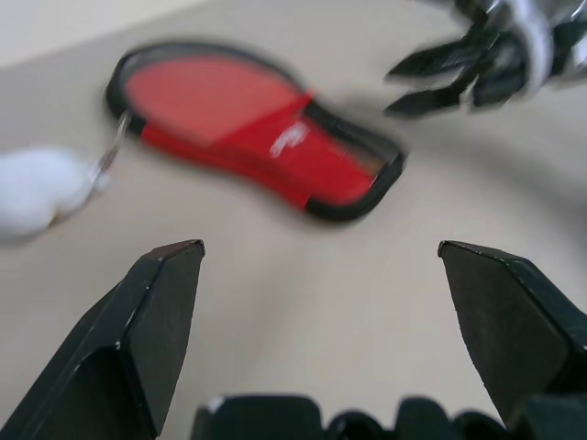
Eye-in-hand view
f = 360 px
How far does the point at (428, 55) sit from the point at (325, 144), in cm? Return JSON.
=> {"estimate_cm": 11.8}
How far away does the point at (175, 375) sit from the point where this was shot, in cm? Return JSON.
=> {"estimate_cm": 7.7}
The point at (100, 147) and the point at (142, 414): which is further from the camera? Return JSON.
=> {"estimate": "point at (100, 147)"}
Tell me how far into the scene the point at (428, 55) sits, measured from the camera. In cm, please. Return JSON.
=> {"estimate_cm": 30.0}
